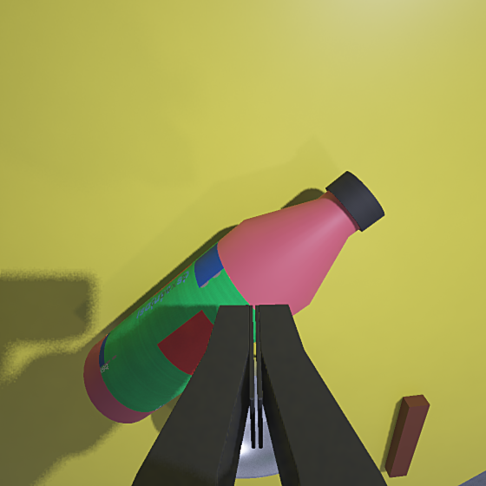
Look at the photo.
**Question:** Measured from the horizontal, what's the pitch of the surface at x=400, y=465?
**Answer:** 0 degrees.

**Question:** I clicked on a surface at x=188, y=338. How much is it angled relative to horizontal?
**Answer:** 22 degrees.

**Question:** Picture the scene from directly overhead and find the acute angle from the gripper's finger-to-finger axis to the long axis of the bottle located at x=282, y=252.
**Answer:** 39 degrees.

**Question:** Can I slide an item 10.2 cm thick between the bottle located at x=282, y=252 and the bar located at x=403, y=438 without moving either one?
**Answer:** Yes.

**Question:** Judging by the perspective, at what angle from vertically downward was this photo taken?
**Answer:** 26 degrees.

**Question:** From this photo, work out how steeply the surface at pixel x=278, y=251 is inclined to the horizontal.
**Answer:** 42 degrees.

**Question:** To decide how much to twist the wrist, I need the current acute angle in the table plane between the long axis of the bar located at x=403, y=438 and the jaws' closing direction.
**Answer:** 87 degrees.

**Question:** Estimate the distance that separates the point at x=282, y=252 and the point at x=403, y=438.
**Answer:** 28.0 cm.

